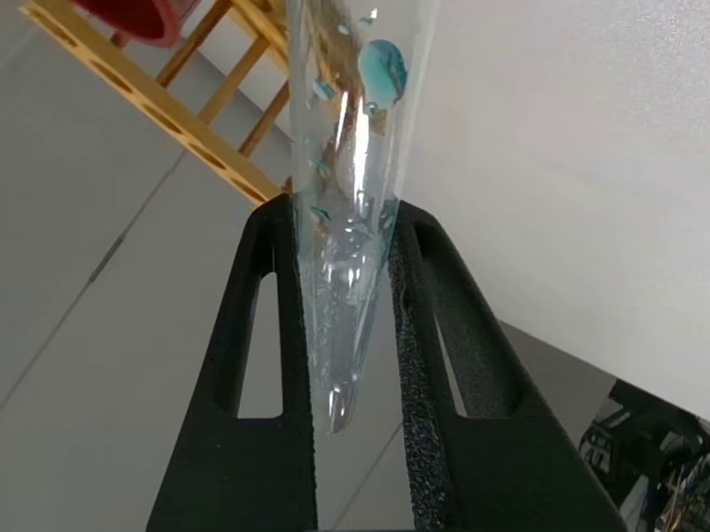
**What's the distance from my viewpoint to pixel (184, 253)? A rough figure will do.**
Its depth is about 0.55 metres.

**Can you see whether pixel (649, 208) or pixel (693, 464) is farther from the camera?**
The farther one is pixel (693, 464).

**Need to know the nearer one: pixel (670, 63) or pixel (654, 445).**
Pixel (670, 63) is closer.

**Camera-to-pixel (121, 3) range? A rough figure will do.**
I'd say 0.17 metres.

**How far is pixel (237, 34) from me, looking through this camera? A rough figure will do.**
It's roughly 0.40 metres from the lens.

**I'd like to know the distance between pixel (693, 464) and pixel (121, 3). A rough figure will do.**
About 2.44 metres apart.

